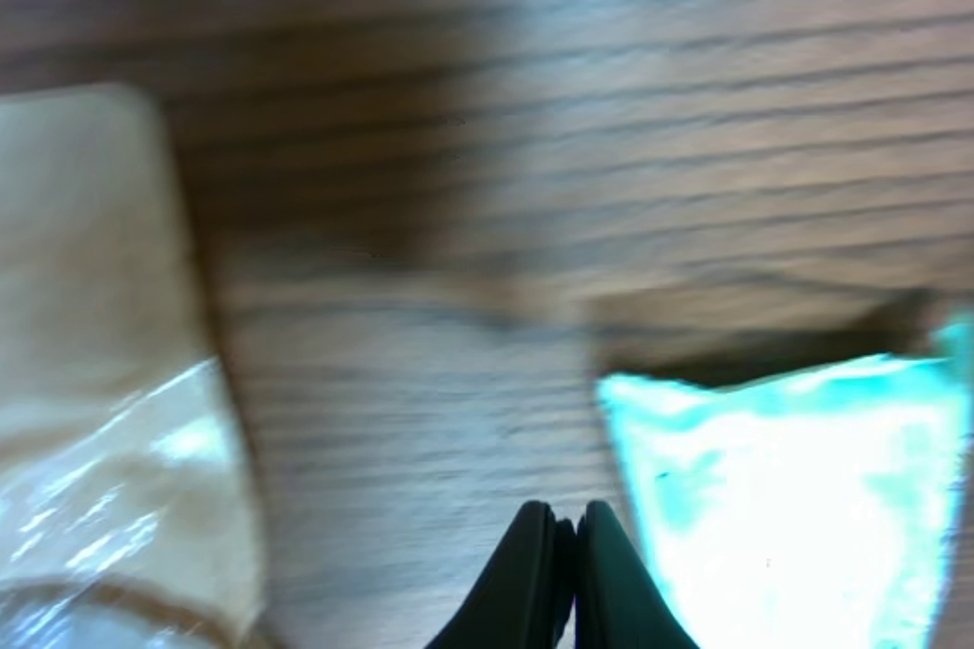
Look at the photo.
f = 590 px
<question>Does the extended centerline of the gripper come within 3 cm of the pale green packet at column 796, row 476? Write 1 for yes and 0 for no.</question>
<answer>0</answer>
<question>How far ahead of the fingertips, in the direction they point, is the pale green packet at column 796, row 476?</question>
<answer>2.8 cm.</answer>
